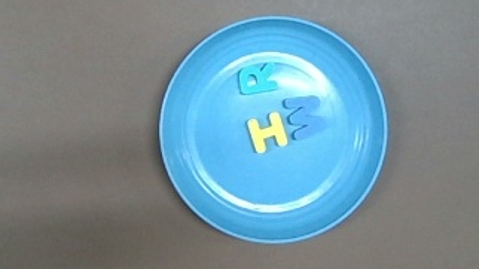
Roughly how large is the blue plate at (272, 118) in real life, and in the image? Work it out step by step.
Real size ~ 19.9 cm
Opposite edges: (159, 129), (387, 129)
Size in the image = 387 - 159 = 228 px
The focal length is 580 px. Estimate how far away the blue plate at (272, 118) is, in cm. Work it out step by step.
Depth = focal length * real size / size in the image = 580 * 19.9 / 228 = 50.6 cm
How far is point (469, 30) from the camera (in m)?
0.526
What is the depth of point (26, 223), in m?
0.526
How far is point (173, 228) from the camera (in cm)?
52.6
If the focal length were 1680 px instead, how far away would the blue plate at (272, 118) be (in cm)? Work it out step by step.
Depth = focal length * real size / size in the image = 1680 * 19.9 / 228 = 146.6 cm
